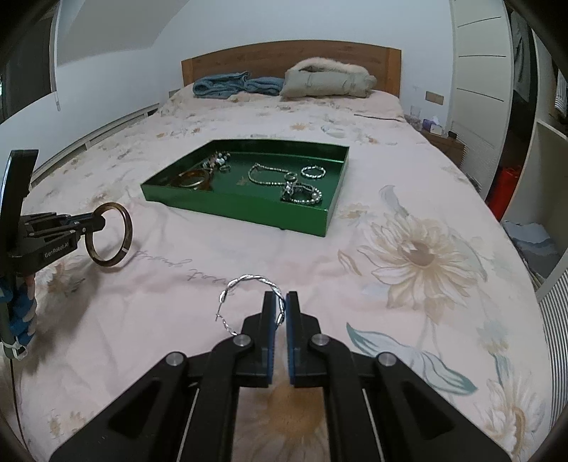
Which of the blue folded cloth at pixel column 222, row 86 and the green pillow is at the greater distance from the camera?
the blue folded cloth
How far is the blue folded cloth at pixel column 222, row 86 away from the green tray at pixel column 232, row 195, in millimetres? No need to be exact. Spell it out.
one thousand four hundred forty-five millimetres
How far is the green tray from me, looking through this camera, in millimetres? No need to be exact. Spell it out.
two hundred thirty-nine millimetres
